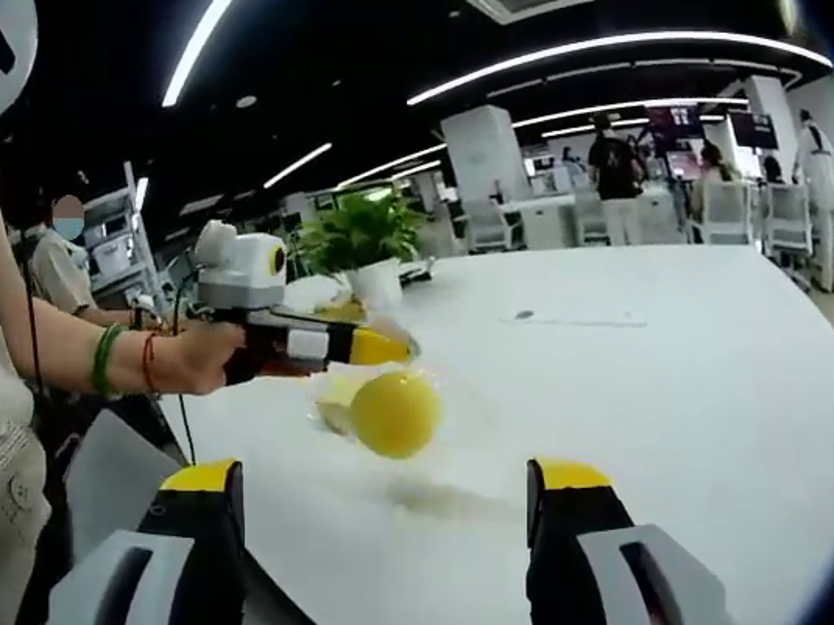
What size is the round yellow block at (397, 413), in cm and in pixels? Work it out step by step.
Physical span: about 7.4 cm
Opposite edges: (367, 384), (426, 442)
Span in the image = sqrt((426 - 367)^2 + (442 - 384)^2) = 83 px
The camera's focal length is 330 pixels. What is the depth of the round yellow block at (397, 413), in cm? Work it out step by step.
Distance from the camera = focal length * physical span / span in the image = 330 * 7.4 / 83 = 29.4 cm
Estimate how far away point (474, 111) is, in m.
4.48
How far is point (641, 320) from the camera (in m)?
0.43
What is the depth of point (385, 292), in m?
0.91
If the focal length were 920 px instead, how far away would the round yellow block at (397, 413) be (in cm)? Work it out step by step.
Distance from the camera = focal length * physical span / span in the image = 920 * 7.4 / 83 = 82.0 cm
